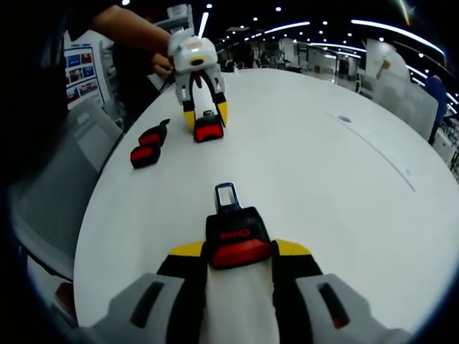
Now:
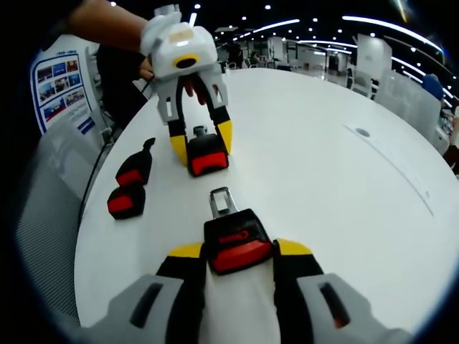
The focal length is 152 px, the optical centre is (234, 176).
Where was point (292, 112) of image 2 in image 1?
[284, 103]
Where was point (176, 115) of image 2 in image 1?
[189, 97]
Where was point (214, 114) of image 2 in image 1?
[216, 98]
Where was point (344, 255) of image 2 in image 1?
[306, 191]
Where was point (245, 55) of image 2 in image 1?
[256, 55]
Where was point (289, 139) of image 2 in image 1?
[274, 119]
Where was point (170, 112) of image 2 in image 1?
[184, 95]
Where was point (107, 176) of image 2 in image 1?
[127, 145]
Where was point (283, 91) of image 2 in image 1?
[282, 88]
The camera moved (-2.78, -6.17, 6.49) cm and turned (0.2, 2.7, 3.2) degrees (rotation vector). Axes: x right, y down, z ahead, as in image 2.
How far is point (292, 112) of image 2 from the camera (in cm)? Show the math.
Same point in image 1: (284, 103)
Lens distortion: too large to triangulate
Depth: about 32.9 cm
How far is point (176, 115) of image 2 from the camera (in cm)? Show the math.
Same point in image 1: (189, 97)
Lens distortion: too large to triangulate
Depth: about 17.8 cm
